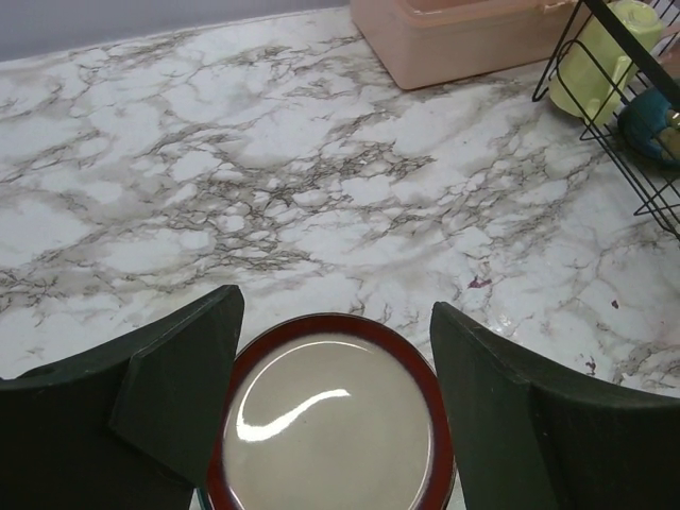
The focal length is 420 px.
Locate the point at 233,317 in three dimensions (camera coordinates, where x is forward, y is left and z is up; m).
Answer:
(0.140, 0.037, -0.019)

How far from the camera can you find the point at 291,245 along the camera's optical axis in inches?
17.67

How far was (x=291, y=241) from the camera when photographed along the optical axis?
0.451 metres

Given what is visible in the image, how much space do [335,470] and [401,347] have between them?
11.2 centimetres

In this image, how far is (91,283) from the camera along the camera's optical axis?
1.367 feet

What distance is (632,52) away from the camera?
401mm

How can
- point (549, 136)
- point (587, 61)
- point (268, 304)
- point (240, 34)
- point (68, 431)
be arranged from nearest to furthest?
point (68, 431) < point (268, 304) < point (587, 61) < point (549, 136) < point (240, 34)

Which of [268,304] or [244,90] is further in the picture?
[244,90]

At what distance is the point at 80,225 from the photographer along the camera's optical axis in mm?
446

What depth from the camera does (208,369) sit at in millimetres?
121

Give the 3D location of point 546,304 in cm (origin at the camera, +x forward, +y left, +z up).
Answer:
(43.3, -21.3, -4.6)

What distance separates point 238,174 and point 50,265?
21.7 cm

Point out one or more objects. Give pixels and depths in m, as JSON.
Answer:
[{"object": "maroon-rimmed plate", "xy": [329, 424], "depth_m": 0.345}, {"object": "marble table", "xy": [214, 159], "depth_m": 0.497}]

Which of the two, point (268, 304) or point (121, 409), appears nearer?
point (121, 409)

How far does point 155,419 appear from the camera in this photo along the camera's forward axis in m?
0.091

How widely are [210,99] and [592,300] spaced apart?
1.698ft

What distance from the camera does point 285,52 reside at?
0.594 m

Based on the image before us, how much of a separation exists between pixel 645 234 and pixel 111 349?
56.6 centimetres
